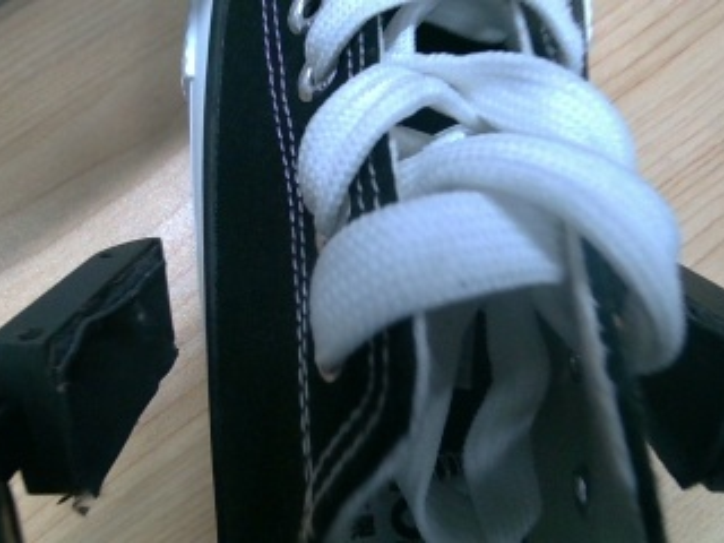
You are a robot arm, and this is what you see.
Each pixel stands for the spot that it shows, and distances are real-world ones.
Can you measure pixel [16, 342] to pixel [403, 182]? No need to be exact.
0.05 m
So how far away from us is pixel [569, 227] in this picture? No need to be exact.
0.06 m
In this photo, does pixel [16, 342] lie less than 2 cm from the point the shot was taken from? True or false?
false
